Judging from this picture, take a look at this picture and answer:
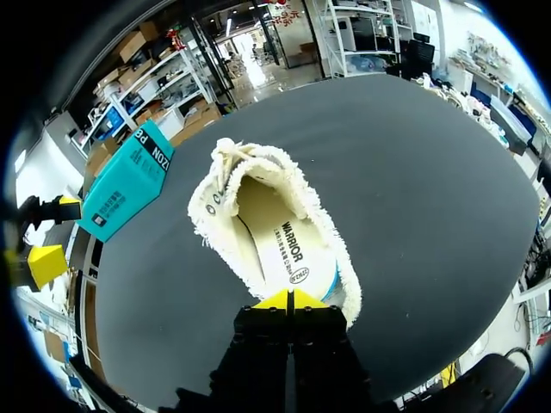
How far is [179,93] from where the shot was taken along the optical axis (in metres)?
1.672

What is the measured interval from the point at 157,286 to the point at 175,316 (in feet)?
0.226

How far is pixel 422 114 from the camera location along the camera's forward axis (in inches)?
10.58

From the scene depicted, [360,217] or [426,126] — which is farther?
[426,126]

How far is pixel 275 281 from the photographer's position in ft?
0.414

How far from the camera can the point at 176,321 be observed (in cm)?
17.9

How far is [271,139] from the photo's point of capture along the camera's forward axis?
32.5 cm

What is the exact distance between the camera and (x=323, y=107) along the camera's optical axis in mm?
353

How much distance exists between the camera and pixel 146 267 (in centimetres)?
24.5

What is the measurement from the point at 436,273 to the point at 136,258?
18.80 inches

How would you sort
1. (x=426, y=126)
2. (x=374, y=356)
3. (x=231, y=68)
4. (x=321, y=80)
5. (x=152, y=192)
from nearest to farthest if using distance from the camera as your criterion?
1. (x=374, y=356)
2. (x=426, y=126)
3. (x=152, y=192)
4. (x=321, y=80)
5. (x=231, y=68)

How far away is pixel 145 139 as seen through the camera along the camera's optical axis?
12.86 inches

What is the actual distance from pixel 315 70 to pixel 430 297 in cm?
441.9

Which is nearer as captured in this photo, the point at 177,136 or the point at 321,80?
the point at 177,136

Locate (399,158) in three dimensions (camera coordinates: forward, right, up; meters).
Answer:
(0.221, 0.165, 0.090)

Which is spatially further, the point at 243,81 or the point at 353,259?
the point at 243,81

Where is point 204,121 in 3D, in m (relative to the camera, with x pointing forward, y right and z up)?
(1.278, -0.714, 0.840)

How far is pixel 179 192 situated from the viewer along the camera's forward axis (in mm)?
326

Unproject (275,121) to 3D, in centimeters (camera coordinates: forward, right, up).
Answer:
(36.7, -2.6, 22.0)

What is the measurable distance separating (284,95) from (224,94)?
2.486 m

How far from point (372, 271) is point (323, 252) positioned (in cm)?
7.0

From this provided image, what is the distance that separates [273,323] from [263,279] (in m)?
0.062

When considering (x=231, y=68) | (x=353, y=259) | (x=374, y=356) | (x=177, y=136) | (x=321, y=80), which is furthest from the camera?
(x=231, y=68)
